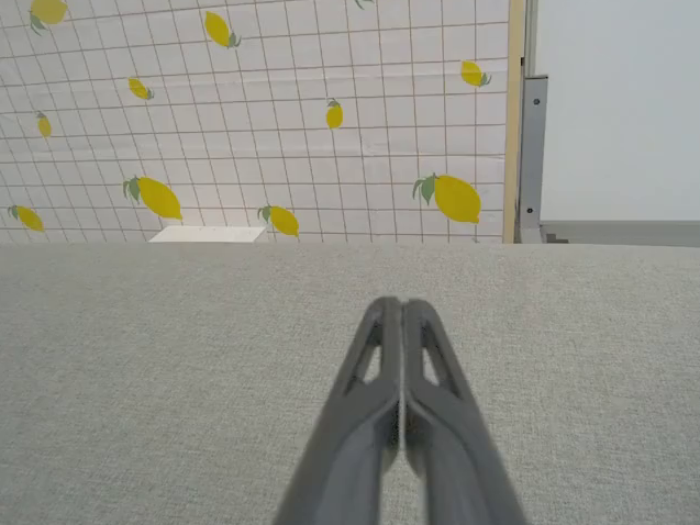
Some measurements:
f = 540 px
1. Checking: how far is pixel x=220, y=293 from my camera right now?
Approximately 415 millimetres
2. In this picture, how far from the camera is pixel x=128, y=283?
Approximately 447 millimetres
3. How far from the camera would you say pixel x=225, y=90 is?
Approximately 969 millimetres
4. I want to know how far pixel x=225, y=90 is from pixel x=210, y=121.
Approximately 69 millimetres
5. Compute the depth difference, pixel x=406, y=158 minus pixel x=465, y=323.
Approximately 594 millimetres
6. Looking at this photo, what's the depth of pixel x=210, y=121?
Approximately 1006 millimetres
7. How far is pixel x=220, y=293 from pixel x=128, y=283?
Approximately 88 millimetres
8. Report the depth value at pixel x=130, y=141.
Approximately 1069 millimetres
